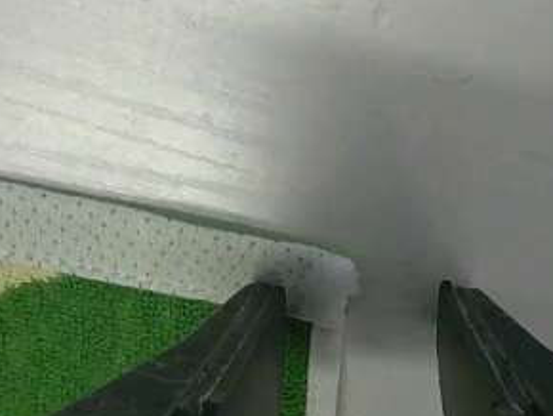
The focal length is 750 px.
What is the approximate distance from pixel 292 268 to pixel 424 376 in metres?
0.04

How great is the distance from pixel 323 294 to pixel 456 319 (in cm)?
3.7

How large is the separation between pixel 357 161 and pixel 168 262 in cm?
4.3

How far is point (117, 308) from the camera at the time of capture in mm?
159

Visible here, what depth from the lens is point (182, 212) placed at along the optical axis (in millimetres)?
147

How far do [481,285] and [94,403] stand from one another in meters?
0.08

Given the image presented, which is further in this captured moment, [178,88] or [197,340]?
[178,88]

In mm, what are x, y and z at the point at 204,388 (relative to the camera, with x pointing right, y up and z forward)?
(-8, -21, 91)

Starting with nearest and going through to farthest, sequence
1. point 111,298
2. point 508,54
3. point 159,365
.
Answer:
point 159,365 < point 508,54 < point 111,298

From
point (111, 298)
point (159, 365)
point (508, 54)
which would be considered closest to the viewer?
point (159, 365)

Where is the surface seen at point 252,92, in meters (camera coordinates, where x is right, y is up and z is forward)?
(-0.004, 0.021, 0.135)

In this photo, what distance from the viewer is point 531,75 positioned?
0.410 feet

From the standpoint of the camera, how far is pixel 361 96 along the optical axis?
0.13 meters

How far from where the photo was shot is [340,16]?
0.416ft

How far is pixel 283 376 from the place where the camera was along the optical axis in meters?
0.15

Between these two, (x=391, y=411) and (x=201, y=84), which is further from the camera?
(x=391, y=411)

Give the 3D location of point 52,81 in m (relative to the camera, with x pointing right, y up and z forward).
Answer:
(-0.040, 0.023, 0.141)

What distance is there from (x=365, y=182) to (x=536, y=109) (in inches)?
1.32

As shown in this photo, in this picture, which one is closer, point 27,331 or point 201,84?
point 201,84

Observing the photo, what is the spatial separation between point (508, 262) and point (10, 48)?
0.326ft

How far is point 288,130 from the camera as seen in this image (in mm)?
137

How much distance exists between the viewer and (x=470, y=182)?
0.442ft

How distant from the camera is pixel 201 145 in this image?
0.14 metres
